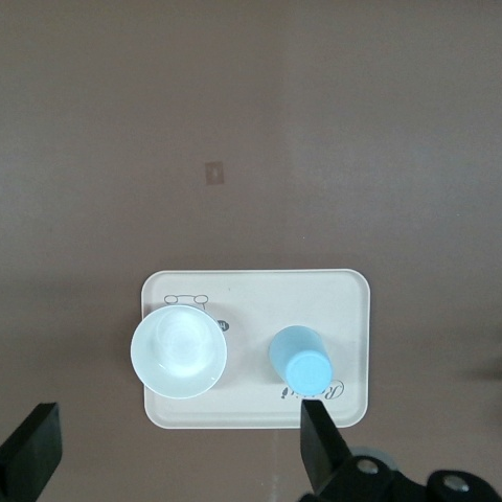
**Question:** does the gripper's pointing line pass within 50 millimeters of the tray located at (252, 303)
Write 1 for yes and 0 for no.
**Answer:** 0

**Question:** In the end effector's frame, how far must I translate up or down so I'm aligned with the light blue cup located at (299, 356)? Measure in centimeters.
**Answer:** 8.1 down

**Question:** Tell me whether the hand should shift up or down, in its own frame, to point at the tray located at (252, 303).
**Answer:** down

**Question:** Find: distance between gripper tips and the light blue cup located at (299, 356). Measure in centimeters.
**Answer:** 33.2

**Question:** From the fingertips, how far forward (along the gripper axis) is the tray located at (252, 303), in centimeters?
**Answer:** 38.6

